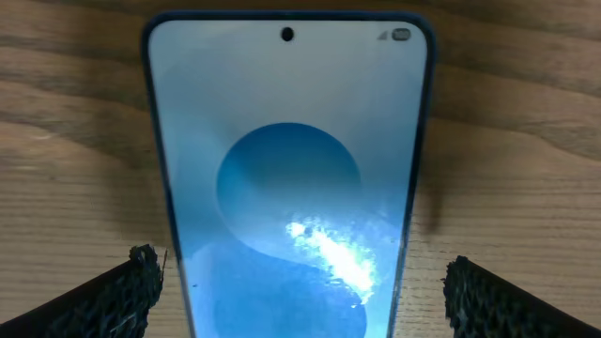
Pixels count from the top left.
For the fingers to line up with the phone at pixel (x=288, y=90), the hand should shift 0.003 m to the left.
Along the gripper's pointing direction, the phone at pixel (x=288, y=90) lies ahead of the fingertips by 0.019 m.
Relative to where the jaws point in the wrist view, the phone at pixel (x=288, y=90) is 0.054 m up.
